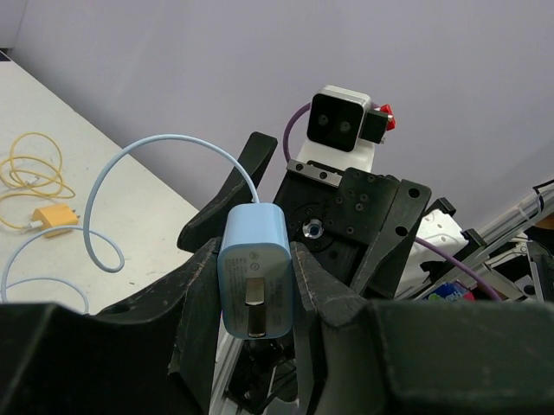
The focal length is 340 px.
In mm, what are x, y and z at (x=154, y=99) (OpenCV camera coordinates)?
(-251, -240, 732)

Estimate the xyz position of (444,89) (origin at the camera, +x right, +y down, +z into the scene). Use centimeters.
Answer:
(32.0, -22.3, 61.9)

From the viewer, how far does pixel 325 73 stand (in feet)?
2.128

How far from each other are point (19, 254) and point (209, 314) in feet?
1.526

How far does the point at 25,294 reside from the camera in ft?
1.384

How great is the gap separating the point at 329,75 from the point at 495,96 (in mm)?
301

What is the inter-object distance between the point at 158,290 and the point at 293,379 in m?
0.590

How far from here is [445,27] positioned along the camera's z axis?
0.579 metres

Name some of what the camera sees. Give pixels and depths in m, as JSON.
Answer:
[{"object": "blue charger", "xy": [255, 281], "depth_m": 0.124}]

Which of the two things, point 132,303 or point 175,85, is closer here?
point 132,303

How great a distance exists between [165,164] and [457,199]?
642 millimetres

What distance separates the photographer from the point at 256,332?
12.6 centimetres

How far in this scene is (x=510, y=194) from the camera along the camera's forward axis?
2.222 feet

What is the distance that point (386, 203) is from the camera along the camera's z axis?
0.778 ft

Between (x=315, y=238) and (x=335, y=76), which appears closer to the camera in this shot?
(x=315, y=238)

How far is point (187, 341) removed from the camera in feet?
0.275

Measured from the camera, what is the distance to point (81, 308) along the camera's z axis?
17.90 inches

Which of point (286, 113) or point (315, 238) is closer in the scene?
point (315, 238)
